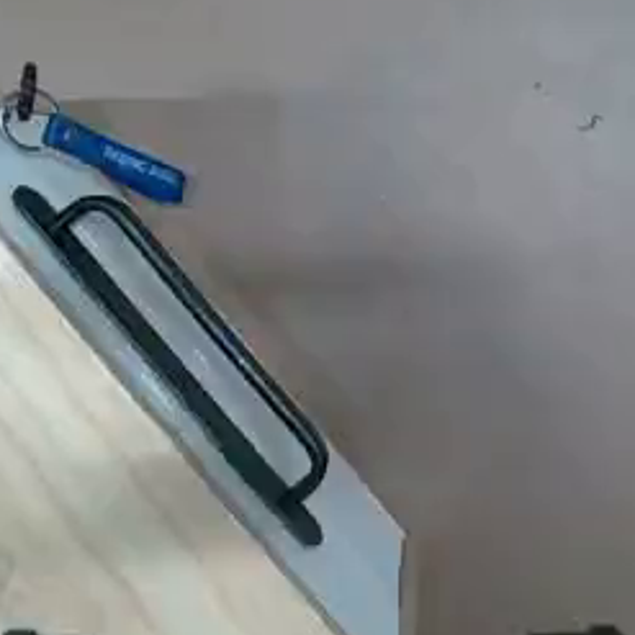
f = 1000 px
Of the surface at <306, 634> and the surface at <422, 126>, the surface at <306, 634> is higher.
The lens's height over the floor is 0.587 m.
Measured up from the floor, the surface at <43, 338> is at 0.206 m.
